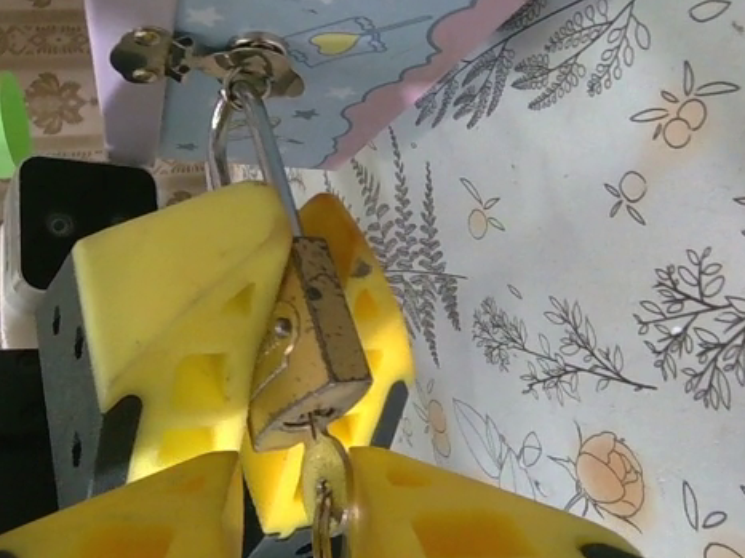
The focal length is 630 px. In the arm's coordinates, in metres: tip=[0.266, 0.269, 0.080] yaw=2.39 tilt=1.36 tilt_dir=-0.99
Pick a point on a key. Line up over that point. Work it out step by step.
Key: pixel (325, 474)
Going straight down, the gripper lands at: (669, 422)
Offset right in the image ≈ -0.001 m
Offset up in the image ≈ -0.001 m
Image right, in the arm's axes = (cos(yaw), sin(yaw)) = (cos(2.39), sin(2.39)) = (-0.731, 0.683)
Image up, in the arm's axes = (-sin(yaw), cos(yaw)) = (-0.683, -0.731)
Move = offset right * image right + offset up * image up = -0.001 * (-0.731, 0.683) + (-0.001) * (-0.683, -0.731) = (0.001, 0.000) m
Target = tip + move = (0.266, 0.269) + (0.001, 0.000) = (0.267, 0.269) m
Length of the move = sqrt(0.001^2 + 0.000^2) = 0.001 m
Lined up before moving (within 0.02 m)? 0.001 < 0.02, so yes
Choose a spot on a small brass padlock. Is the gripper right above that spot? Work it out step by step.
Small brass padlock: pixel (314, 341)
Going straight down, the gripper lands at: (669, 422)
Offset right in the image ≈ -0.002 m
Offset up in the image ≈ 0.021 m
Image right, in the arm's axes = (cos(yaw), sin(yaw)) = (cos(2.39), sin(2.39)) = (-0.731, 0.683)
Image up, in the arm's axes = (-sin(yaw), cos(yaw)) = (-0.683, -0.731)
Move = offset right * image right + offset up * image up = -0.002 * (-0.731, 0.683) + 0.021 * (-0.683, -0.731) = (-0.013, -0.017) m
Target = tip + move = (0.266, 0.269) + (-0.013, -0.017) = (0.253, 0.252) m
Length of the move = sqrt((-0.013)^2 + (-0.017)^2) = 0.021 m
Lined up (within 0.02 m)? 0.021 >= 0.02, so no
